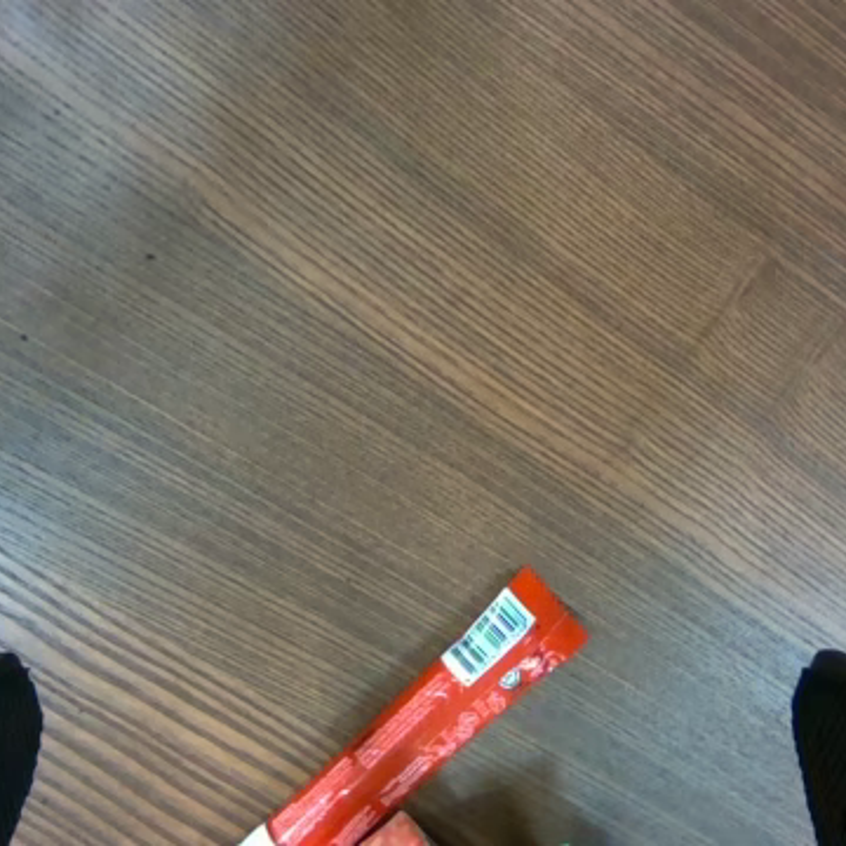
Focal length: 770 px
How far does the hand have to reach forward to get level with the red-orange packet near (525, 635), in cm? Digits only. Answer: 13.0
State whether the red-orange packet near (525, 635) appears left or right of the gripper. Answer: right
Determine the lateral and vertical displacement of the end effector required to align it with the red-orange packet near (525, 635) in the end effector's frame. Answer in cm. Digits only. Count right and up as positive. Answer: 3.5, -10.5
